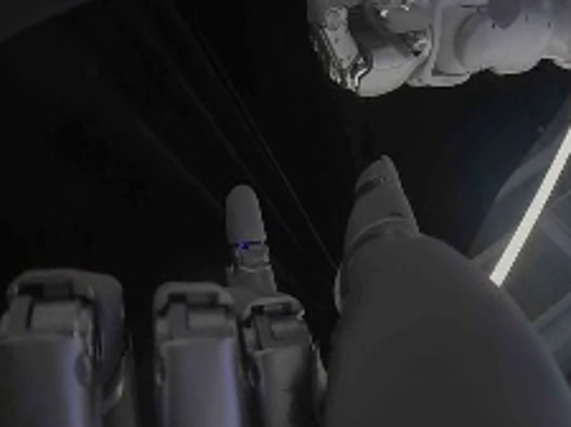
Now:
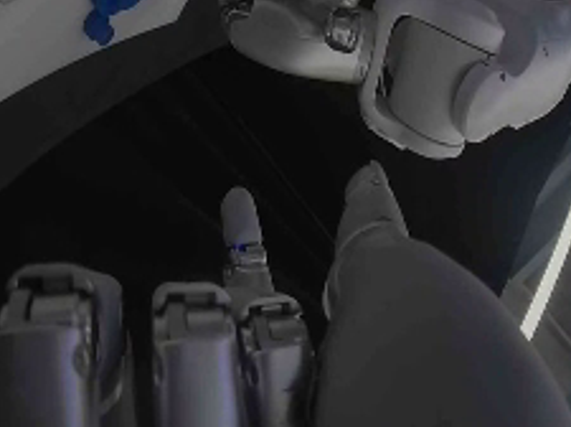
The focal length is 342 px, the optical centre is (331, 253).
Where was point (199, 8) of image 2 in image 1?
out of view
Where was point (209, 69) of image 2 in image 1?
out of view
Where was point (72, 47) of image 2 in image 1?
out of view
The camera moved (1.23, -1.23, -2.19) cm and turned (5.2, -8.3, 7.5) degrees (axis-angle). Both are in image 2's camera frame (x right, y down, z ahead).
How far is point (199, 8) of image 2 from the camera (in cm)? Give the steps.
Same point in image 1: out of view, so can't triangulate
Depth: about 36.8 cm
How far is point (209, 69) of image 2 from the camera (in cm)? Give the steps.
Same point in image 1: out of view, so can't triangulate
Depth: about 70.7 cm
